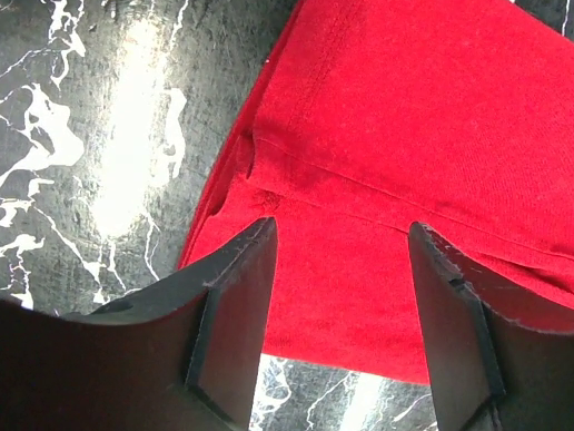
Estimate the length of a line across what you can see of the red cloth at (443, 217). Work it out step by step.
Real size ≈ 23.7 cm
Edge pixels: (338, 364), (569, 42)
Size in the image = √((569 - 338)² + (364 - 42)²) = 396 px
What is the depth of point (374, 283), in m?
0.270
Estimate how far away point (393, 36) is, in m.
0.212
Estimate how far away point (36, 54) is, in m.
0.189
